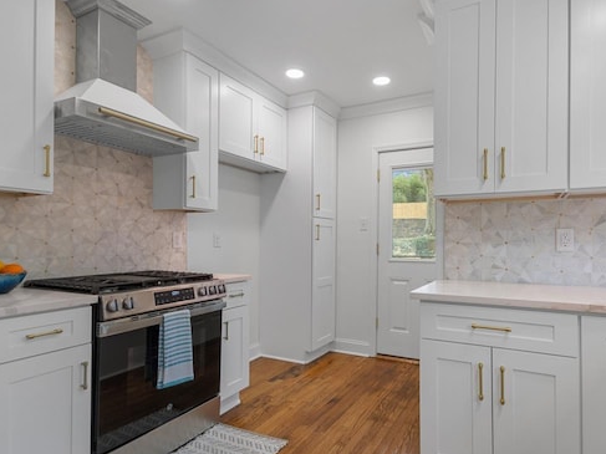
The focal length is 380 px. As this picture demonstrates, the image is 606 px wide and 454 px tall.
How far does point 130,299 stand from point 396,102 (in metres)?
2.94

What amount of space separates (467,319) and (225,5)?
2.15m

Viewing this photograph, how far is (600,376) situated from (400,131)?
2775 millimetres

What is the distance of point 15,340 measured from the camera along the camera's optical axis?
157 cm

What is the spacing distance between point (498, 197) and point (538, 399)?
0.95m

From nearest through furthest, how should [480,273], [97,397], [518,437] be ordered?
[518,437] → [97,397] → [480,273]

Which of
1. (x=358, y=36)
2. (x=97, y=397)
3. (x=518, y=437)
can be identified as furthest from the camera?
(x=358, y=36)

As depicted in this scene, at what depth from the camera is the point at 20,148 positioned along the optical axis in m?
1.88

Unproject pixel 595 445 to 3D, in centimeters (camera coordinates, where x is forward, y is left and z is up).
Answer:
(136, -111, -83)

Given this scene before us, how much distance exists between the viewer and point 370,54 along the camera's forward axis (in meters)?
2.80

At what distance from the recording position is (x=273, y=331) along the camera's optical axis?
3710mm

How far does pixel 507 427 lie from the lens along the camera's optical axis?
1.52 meters

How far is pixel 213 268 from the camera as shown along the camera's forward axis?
3.28m

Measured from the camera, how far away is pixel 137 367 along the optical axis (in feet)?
6.41

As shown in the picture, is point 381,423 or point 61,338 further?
point 381,423

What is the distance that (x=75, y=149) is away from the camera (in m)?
2.36

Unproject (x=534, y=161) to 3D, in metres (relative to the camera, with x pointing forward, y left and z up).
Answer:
(1.74, -1.10, 0.31)

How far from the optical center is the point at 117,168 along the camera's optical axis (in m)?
2.59

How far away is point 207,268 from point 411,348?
2.03 metres

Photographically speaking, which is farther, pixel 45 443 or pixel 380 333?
pixel 380 333

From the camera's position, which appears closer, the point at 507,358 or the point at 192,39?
the point at 507,358

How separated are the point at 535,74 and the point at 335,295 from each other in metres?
2.73

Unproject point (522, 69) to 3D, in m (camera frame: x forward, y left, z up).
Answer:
(1.77, -1.05, 0.75)
